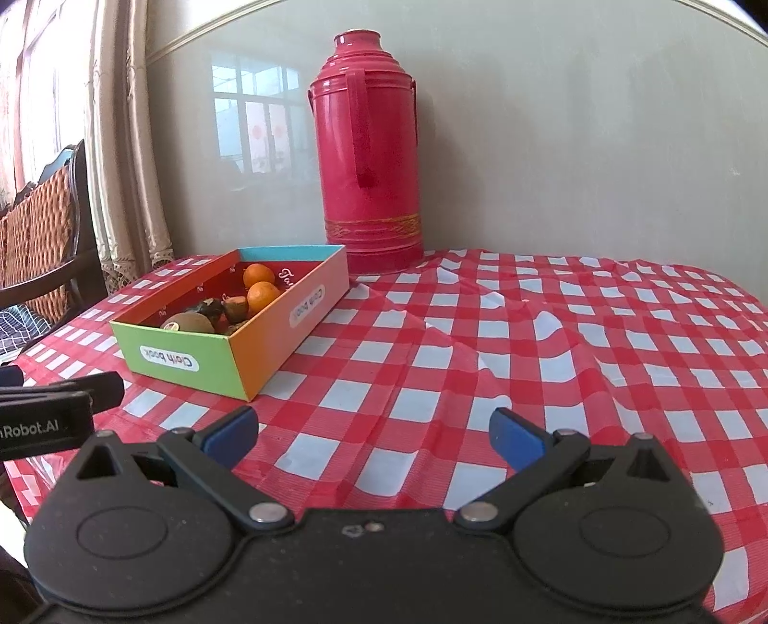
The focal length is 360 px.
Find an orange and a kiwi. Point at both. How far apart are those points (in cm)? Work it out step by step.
Orange: pixel (257, 271), depth: about 44.2 cm
Kiwi: pixel (185, 321), depth: about 30.4 cm
Gap in the image plane: about 7.1 cm
Depth gap = 44.2 - 30.4 = 13.8 cm
Distance = sqrt(gap in the image plane^2 + depth gap^2) = sqrt(7.1^2 + 13.8^2) = 15.5 cm
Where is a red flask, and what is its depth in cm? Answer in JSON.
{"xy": [361, 96], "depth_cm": 35.5}
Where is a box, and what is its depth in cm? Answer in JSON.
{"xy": [235, 365], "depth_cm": 24.1}
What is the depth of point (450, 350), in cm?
30.3
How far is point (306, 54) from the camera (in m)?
0.503
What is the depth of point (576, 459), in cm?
7.0
